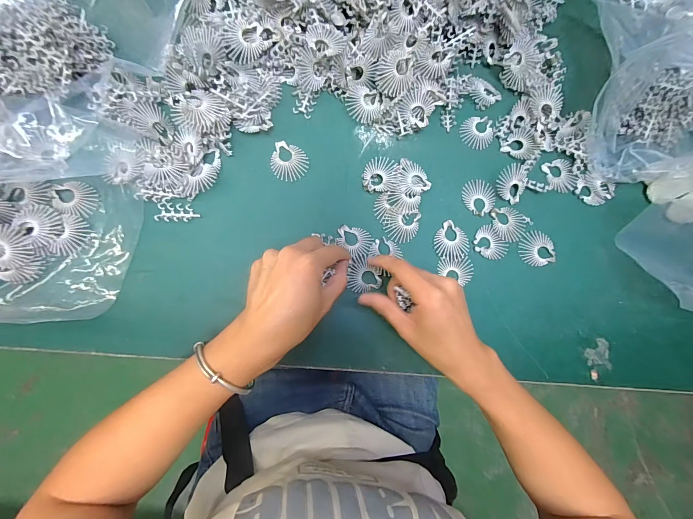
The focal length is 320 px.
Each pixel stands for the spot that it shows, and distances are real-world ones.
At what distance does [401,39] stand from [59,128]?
0.349 meters

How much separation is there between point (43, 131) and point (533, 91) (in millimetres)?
512

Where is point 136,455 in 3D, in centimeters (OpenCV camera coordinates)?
(-16.1, 15.1, 24.7)

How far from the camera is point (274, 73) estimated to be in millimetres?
362

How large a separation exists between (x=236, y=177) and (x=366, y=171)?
0.142 m

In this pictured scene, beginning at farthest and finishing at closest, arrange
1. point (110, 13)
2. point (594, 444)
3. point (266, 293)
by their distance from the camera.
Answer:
point (594, 444) > point (110, 13) > point (266, 293)

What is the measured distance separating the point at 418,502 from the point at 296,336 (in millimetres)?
156

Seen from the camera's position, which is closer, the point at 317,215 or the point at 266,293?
the point at 266,293

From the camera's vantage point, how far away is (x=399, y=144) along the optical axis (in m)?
0.375

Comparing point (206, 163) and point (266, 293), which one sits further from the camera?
point (206, 163)

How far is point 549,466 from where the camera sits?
296 mm

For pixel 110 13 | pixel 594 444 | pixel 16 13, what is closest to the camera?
pixel 16 13

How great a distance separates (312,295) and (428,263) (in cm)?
15.6

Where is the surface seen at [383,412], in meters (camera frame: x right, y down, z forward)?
(0.050, 0.205, 0.431)

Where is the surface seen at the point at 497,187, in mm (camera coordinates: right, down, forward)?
(174, -83, 373)

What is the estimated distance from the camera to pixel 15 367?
1005 millimetres

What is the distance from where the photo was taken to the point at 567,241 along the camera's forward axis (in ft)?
1.237

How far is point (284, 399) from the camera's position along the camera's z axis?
0.428 metres

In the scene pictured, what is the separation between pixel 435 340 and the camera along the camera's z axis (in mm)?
279

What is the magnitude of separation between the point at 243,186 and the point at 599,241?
0.415 meters

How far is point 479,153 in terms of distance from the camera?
387 millimetres

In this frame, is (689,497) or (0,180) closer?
(0,180)

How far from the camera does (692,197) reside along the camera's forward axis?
0.391 m
